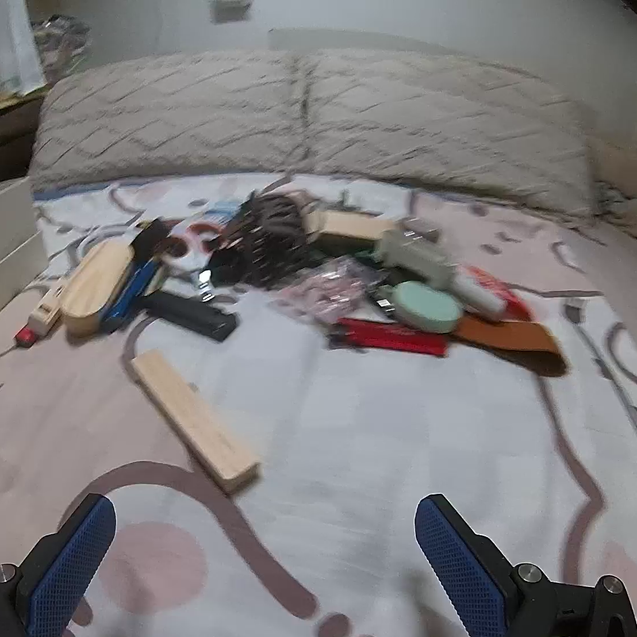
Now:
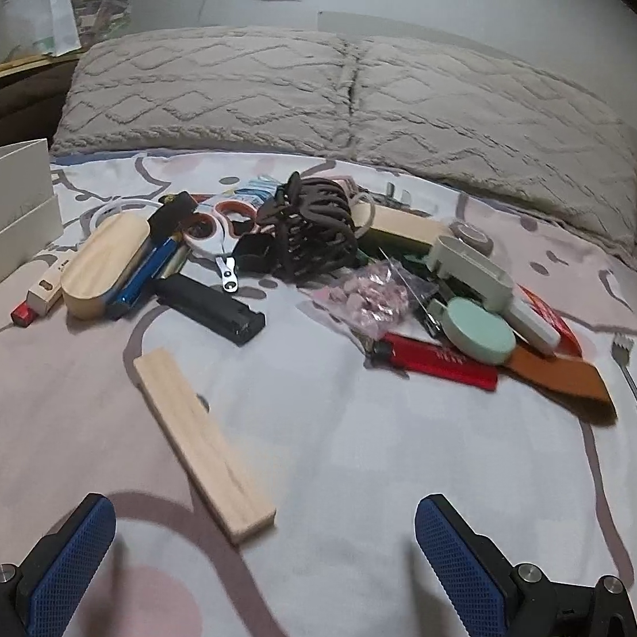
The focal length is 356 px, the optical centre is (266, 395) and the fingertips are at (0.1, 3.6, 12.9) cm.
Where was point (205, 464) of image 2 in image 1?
[200, 433]
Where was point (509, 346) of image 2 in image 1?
[455, 316]
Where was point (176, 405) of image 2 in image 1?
[171, 392]
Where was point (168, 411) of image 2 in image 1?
[165, 397]
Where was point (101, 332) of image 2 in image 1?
[98, 344]
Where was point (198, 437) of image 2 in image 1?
[192, 414]
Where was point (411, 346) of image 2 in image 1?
[366, 326]
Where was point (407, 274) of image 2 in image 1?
[359, 267]
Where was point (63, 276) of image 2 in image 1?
[60, 300]
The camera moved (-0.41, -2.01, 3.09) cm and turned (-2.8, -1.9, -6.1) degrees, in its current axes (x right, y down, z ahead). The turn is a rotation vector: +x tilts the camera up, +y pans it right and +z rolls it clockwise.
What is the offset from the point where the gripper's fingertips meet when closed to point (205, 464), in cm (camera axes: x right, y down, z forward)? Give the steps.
Same point in image 1: (200, 433)
Lens distortion: small
Corrected for the turn = (200, 433) rotated by (2.8, 1.9, 6.1) degrees = (210, 409)
Parallax in y = 409 − 464 = -55 px
Pixels from centre = 409 − 395 = 14 px
Depth = (focal length × move down − pixels from centre × move ahead) ÷ parallax = (356 × (-2.01) − 14 × 3.09) ÷ (-55) = (-715.56 − 43.26) ÷ (-55) = -758.82 ÷ (-55) = 13.8 cm
Right of the camera = (x − centre x) × depth ÷ focal length = (205 − 266) × 13.8 ÷ 356 = -2.4 cm
Down from the camera = (y − centre y) × depth ÷ focal length = (464 − 395) × 13.8 ÷ 356 = 2.7 cm
Offset = (right, down, depth) − fingertips = (-2.4, 2.7, 13.8) − (0.1, 3.6, 12.9) = (-2.5, -0.9, 0.9) cm
If I closed now, would that point be between the fingertips? maybe
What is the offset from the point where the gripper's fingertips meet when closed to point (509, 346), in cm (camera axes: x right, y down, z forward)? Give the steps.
Same point in image 1: (455, 316)
Lens distortion: too large to triangulate
Depth by eye ≈ 17.0 cm
Right of the camera ≈ 14.1 cm
Down from the camera ≈ -2.9 cm
Offset = (right, down, depth) − fingertips = (14.1, -2.9, 17.0) − (0.1, 3.6, 12.9) = (14.0, -6.5, 4.1) cm
If I closed now, would that point be between the fingertips? no
